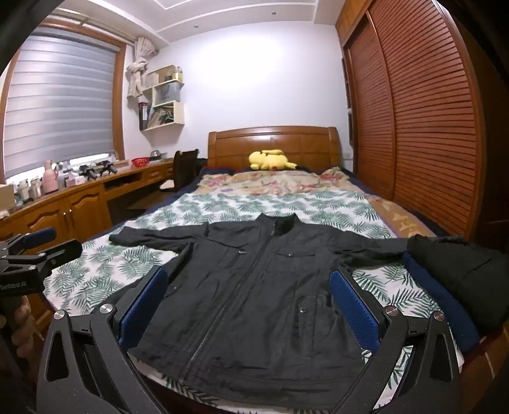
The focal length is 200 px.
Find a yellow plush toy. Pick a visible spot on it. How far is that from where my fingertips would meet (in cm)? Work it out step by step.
Where the fingertips would meet: at (250, 265), depth ≈ 12.9 cm
Yellow plush toy: at (269, 158), depth ≈ 184.7 cm
Ahead = object depth - fingertip depth = 184.7 - 12.9 = 171.8 cm
Right of the fingertips ≈ 19.7 cm
Down from the fingertips ≈ -54.7 cm
Total distance = √(ahead² + right² + down²) = √(171.8² + 19.7² + (-54.7)²) = 181.4 cm
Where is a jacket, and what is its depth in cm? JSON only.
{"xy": [246, 324], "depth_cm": 30.5}
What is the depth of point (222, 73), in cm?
189.1
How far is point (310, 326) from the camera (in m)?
0.29
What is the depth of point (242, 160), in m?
2.06
